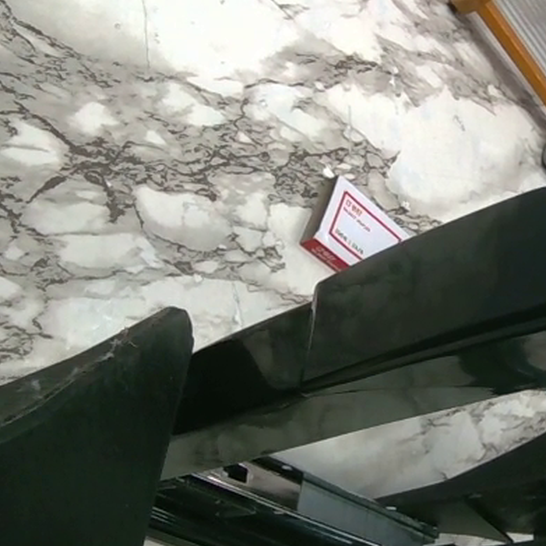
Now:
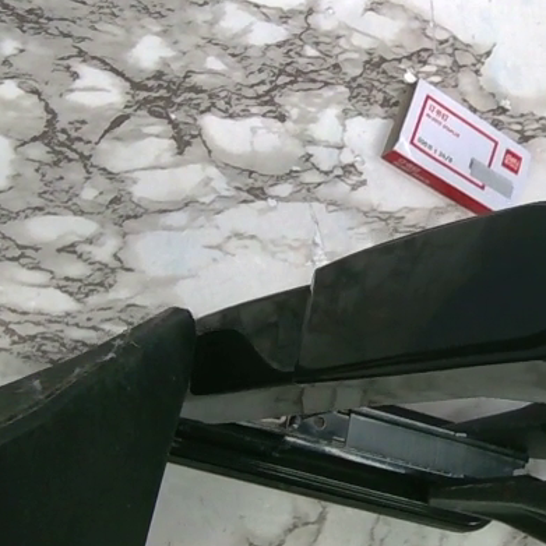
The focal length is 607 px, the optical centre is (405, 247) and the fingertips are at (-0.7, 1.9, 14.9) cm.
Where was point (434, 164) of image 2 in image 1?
[348, 254]
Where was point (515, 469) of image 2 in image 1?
[430, 543]
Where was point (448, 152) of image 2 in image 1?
[360, 245]
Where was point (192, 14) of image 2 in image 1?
[137, 88]
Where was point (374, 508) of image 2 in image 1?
out of view
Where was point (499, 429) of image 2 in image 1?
[421, 502]
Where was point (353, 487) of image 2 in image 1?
out of view
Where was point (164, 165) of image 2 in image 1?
[95, 231]
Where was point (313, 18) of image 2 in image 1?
[248, 108]
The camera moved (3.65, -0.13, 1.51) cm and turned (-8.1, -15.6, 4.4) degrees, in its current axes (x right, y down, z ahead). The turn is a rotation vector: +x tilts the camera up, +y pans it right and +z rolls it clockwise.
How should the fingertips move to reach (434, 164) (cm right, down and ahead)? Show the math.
In image 1: (348, 254)
Lens distortion: small
Corrected for the turn = (348, 254) rotated by (8.1, 15.6, -4.4) degrees = (512, 165)
Disparity in x = 512 - 434 = 78 px
Pixels from centre = 512 - 405 = 107 px
Depth = (focal length · move right - pixels from centre · move ahead) / disparity = (607 · 3.65 - 107 · 1.51) / 78 = (2215.55 - 161.57) / 78 = 2053.98 / 78 = 26.3 cm
Right of the camera = (x - centre x) · depth / focal length = (434 - 405) · 26.3 / 607 = 1.3 cm
Down from the camera = (y - centre y) · depth / focal length = (164 - 247) · 26.3 / 607 = -3.6 cm
From the fingertips = (right, down, depth) - fingertips = (1.3, -3.6, 26.3) - (-0.7, 1.9, 14.9) = (2.0, -5.5, 11.4) cm
Between the fingers? no
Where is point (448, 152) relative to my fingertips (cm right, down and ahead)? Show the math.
In image 1: (360, 245)
Lens distortion: small
Corrected for the turn = (360, 245) rotated by (8.1, 15.6, -4.4) degrees = (524, 154)
Disparity in x = 524 - 448 = 76 px
Pixels from centre = 524 - 405 = 119 px
Depth = (focal length · move right - pixels from centre · move ahead) / disparity = (607 · 3.65 - 119 · 1.51) / 76 = (2215.55 - 179.69) / 76 = 2035.86 / 76 = 26.8 cm
Right of the camera = (x - centre x) · depth / focal length = (448 - 405) · 26.8 / 607 = 1.9 cm
Down from the camera = (y - centre y) · depth / focal length = (152 - 247) · 26.8 / 607 = -4.2 cm
From the fingertips = (right, down, depth) - fingertips = (1.9, -4.2, 26.8) - (-0.7, 1.9, 14.9) = (2.6, -6.1, 11.9) cm
Between the fingers? no
